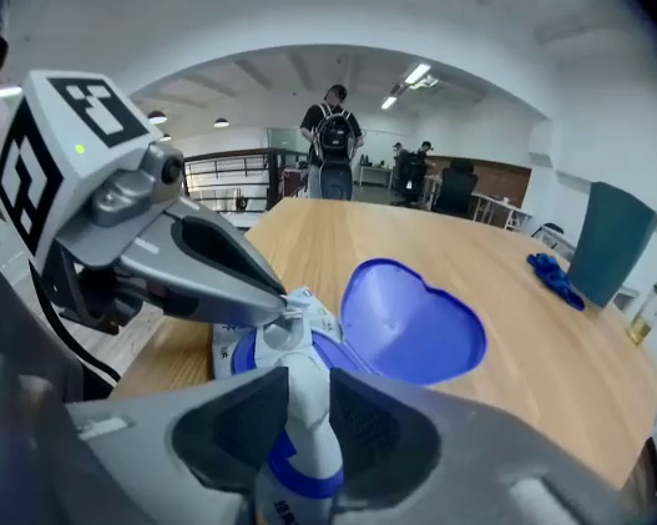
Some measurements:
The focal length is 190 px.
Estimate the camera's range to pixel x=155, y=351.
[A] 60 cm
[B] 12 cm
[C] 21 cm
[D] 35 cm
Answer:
B
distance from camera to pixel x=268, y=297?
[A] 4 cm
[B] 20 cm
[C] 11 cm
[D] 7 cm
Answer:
C
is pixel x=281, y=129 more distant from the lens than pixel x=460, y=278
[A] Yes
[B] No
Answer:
A
